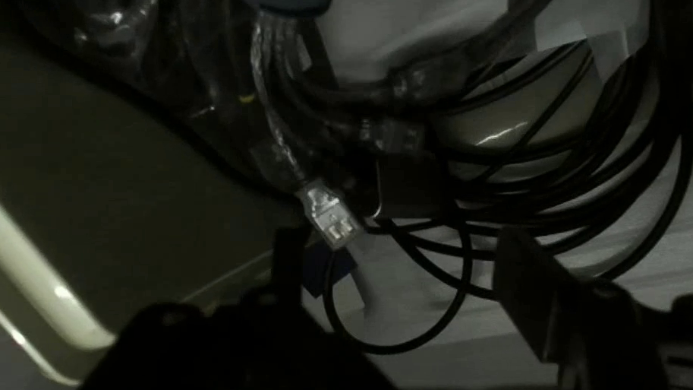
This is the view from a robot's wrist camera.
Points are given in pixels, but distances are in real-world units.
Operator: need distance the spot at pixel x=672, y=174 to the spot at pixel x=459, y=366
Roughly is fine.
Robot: about 20 centimetres
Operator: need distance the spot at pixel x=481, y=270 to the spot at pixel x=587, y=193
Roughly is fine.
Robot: about 8 centimetres
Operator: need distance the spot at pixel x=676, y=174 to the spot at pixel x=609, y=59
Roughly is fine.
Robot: about 8 centimetres
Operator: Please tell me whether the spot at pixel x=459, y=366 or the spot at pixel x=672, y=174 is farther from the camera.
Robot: the spot at pixel x=459, y=366
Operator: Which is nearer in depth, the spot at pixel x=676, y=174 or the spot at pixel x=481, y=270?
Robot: the spot at pixel x=676, y=174
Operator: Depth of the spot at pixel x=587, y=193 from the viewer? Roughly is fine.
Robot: about 33 centimetres
